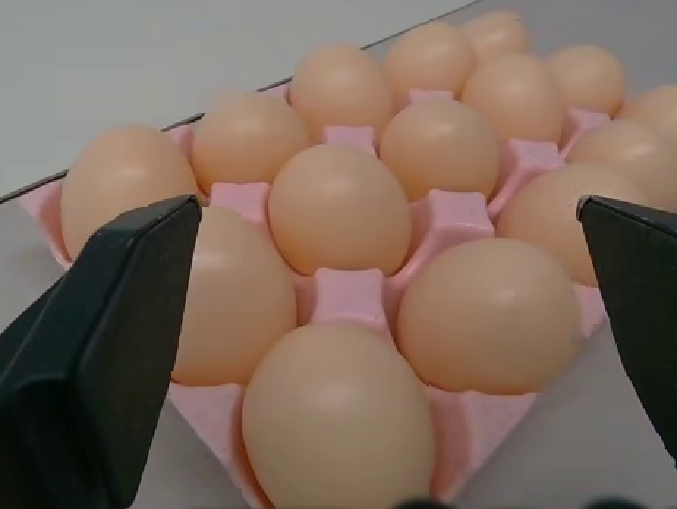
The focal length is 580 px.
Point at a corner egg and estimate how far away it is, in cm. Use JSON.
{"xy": [339, 417], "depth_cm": 11.1}
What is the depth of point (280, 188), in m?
0.16
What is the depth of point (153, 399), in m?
0.08
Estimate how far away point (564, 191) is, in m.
0.17
